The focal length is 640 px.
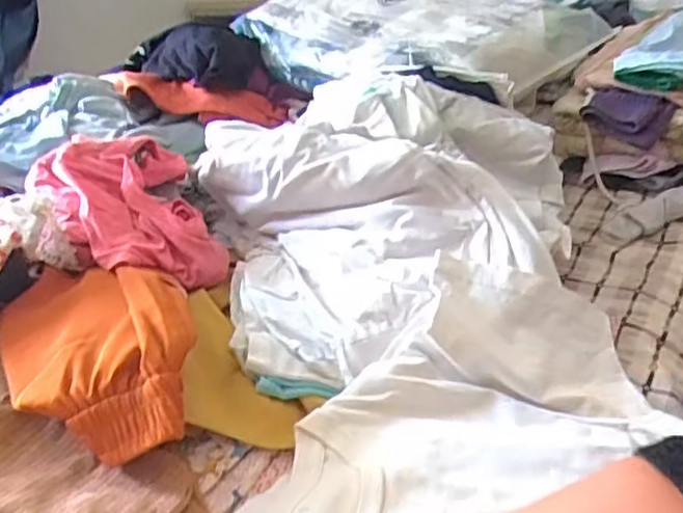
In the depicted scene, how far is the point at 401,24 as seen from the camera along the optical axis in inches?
41.42

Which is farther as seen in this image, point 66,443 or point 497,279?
point 497,279

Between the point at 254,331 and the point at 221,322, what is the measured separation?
3.9 cm

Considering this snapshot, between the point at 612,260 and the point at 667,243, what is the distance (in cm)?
9.2

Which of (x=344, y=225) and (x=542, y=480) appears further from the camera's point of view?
(x=344, y=225)

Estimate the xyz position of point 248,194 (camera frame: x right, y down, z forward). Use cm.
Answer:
(-10.3, -6.8, 71.3)

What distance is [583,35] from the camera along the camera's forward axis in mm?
1065

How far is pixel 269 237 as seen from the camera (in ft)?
2.444

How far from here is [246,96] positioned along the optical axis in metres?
1.093

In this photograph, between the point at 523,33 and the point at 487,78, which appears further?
the point at 523,33

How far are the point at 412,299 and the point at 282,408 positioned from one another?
15.3cm

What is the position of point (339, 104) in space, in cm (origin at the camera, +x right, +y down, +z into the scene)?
(-0.2, -20.3, 85.9)

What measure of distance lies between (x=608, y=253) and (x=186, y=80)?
2.530 ft

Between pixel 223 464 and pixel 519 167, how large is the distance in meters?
0.473

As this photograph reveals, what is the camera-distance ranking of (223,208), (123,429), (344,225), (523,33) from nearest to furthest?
1. (123,429)
2. (344,225)
3. (223,208)
4. (523,33)

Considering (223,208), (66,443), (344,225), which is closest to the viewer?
(66,443)

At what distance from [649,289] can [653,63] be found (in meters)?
0.374

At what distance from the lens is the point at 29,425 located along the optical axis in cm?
50.4

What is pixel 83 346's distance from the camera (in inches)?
19.40

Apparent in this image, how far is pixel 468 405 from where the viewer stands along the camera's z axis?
0.537 metres

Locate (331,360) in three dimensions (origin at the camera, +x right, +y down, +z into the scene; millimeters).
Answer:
(-9, 94, 579)

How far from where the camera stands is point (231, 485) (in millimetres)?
496

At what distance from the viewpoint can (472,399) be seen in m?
0.538
